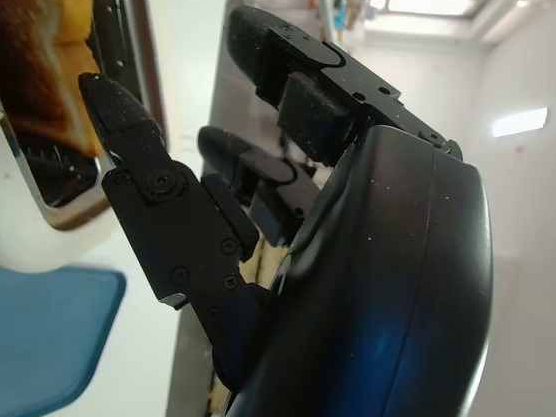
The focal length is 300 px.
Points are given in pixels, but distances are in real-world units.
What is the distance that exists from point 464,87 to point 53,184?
4.608 metres

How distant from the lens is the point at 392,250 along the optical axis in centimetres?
5.8

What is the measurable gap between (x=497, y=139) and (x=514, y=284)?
1.553 meters

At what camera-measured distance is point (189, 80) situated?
50.0 centimetres

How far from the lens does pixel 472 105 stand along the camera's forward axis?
3.731m

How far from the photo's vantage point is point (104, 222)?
0.155 metres

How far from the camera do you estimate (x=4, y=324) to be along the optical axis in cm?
27.6

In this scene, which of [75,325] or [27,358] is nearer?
[27,358]

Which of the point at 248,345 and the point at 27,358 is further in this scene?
the point at 27,358

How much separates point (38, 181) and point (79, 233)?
0.094 feet

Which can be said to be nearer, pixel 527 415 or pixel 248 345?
pixel 248 345

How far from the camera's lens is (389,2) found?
3513mm

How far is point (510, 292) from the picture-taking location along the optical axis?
2.905m

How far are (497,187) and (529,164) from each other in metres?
0.402

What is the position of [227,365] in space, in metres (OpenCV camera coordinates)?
(-0.011, 0.033, 0.066)

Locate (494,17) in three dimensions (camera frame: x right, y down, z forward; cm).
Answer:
(245.4, -216.3, 328.0)

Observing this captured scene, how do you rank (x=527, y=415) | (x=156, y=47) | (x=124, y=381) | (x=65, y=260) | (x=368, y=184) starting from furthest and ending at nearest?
1. (x=527, y=415)
2. (x=124, y=381)
3. (x=156, y=47)
4. (x=65, y=260)
5. (x=368, y=184)

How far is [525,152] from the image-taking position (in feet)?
9.622

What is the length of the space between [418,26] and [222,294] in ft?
15.382

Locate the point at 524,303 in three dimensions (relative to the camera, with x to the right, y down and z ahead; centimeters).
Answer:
(226.0, 87.1, 276.0)

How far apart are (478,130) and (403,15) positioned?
173.1 centimetres

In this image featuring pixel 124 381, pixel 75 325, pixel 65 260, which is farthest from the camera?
pixel 124 381

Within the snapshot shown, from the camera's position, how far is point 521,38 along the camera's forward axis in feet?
10.161
